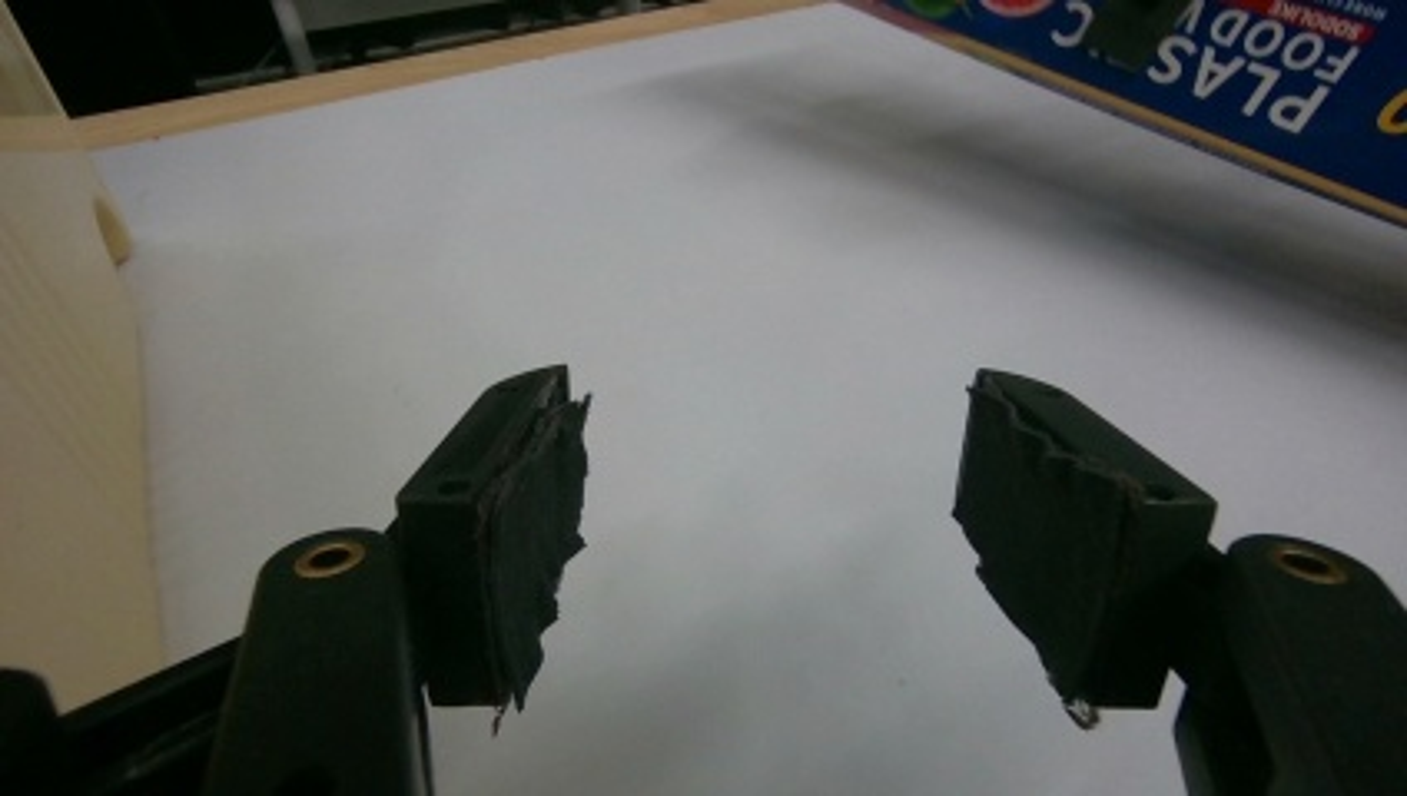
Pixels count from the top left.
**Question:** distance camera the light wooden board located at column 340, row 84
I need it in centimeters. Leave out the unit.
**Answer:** 39.6

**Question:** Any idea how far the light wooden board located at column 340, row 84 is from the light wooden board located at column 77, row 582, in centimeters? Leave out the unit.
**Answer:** 33.9

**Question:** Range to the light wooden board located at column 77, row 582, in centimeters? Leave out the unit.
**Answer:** 14.1

